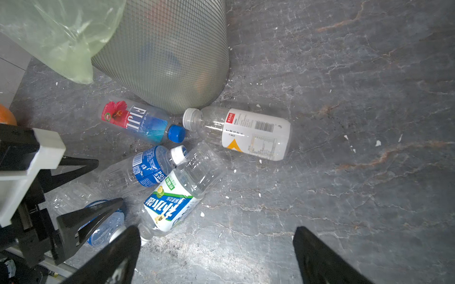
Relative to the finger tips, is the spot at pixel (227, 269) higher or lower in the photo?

Lower

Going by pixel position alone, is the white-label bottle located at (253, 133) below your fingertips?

No

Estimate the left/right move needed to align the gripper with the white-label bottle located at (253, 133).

Right: 5.0 cm

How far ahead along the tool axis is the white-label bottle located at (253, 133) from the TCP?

~16.3 cm

